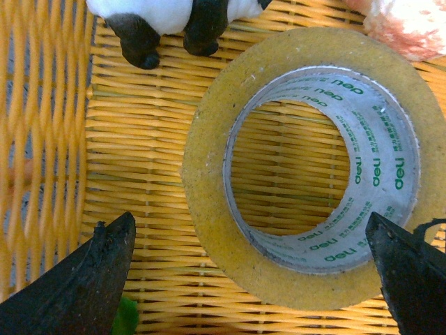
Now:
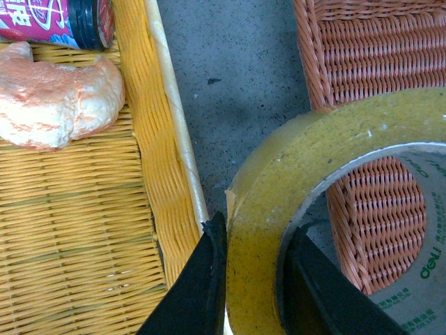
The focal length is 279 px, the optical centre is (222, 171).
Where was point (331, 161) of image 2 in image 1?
moved
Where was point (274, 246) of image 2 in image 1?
moved
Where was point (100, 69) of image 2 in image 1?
out of view
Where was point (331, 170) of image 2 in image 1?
moved
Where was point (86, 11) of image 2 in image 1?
out of view
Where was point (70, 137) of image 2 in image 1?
out of view
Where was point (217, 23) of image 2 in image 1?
out of view
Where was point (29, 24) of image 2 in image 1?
out of view
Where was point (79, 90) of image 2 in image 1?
out of view
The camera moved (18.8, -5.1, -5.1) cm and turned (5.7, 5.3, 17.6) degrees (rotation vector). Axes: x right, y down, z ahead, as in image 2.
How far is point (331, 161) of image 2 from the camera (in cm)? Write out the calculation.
In image 1: it moved, so can't triangulate
Depth by eye ≈ 7.6 cm
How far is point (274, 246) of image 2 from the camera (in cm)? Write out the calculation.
In image 1: it moved, so can't triangulate
Depth by eye ≈ 7.9 cm
